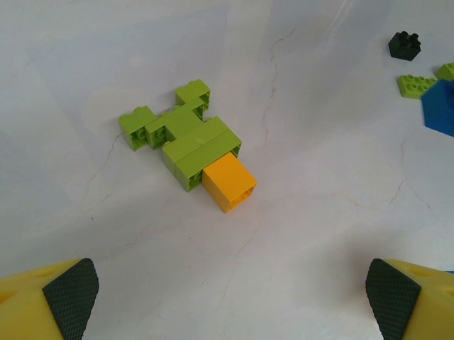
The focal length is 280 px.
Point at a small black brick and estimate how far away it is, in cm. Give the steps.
Location: (404, 44)
Endpoints: (402, 58), (407, 33)
Apparent size = √((407 − 402)² + (58 − 33)²) = 25 px
Physical size ≈ 3.4 cm
Distance = focal length × physical size / apparent size = 280 × 3.4 / 25 = 38.1 cm
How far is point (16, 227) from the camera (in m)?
0.23
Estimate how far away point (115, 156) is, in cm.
27.3
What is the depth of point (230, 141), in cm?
26.0
